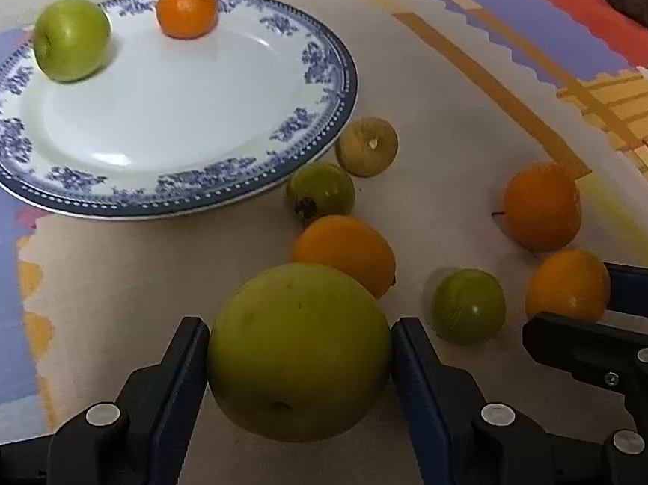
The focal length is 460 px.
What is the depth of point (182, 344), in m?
0.10
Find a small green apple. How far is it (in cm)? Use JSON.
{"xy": [69, 28], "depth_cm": 22.0}
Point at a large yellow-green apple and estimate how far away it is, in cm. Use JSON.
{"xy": [302, 342], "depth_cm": 10.1}
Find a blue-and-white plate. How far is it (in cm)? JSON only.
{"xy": [182, 126], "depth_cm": 22.6}
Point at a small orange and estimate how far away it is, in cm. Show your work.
Position in the image: (343, 244)
Edges: (303, 230), (394, 271)
Size in the image = √((394 - 303)² + (271 - 230)²) = 100 px
Real size ≈ 3.6 cm
Depth = focal length · real size / size in the image = 460 · 3.6 / 100 = 16.6 cm
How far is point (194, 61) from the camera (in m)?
0.27
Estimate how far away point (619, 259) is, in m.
0.20
